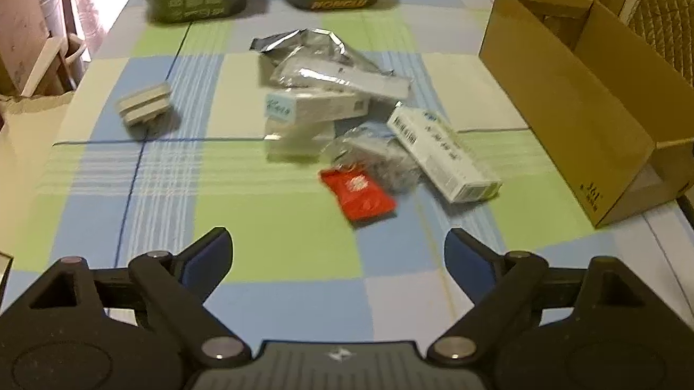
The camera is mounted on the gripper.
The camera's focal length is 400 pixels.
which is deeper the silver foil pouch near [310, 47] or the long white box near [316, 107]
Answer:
the silver foil pouch
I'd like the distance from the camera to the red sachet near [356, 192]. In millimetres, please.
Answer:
about 368mm
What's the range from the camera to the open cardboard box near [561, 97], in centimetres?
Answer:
about 41.2cm
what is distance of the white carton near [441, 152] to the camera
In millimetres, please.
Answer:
about 374mm
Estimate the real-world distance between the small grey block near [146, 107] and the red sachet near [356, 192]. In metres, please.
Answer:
about 0.236m
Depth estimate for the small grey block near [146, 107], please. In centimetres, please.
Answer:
about 38.5cm
